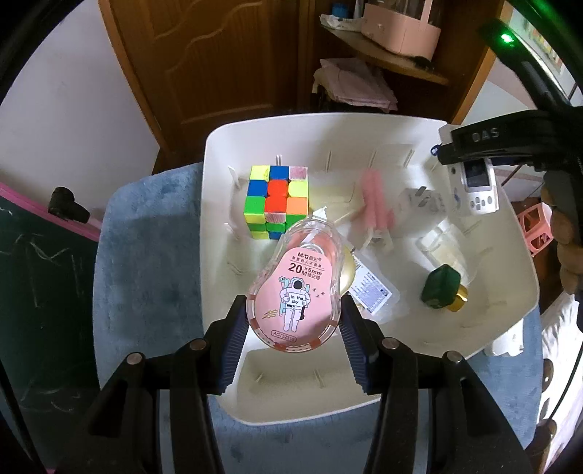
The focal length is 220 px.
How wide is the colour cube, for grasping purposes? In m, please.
0.052 metres

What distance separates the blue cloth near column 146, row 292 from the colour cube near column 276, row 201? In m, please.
0.171 metres

